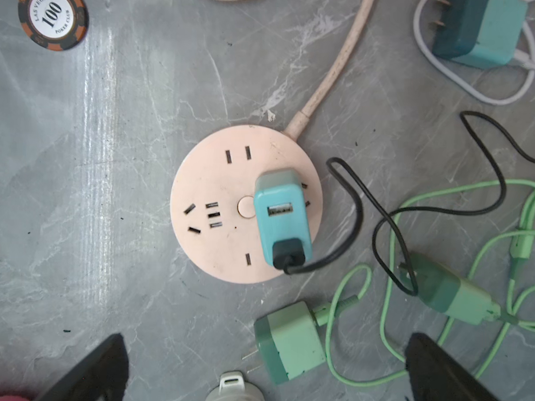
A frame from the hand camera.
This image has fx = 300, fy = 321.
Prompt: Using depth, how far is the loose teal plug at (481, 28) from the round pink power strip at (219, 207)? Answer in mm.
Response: Close to 202 millimeters.

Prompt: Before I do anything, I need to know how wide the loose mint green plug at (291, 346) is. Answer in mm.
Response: 45 millimeters or so.

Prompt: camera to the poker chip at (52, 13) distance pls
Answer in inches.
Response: Depth: 7.4 inches.

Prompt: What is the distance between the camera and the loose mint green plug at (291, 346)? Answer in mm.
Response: Around 218 millimeters.

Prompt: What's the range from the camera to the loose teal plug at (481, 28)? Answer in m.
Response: Looks like 0.194 meters.

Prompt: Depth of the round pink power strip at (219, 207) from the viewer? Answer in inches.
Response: I'd say 7.6 inches.

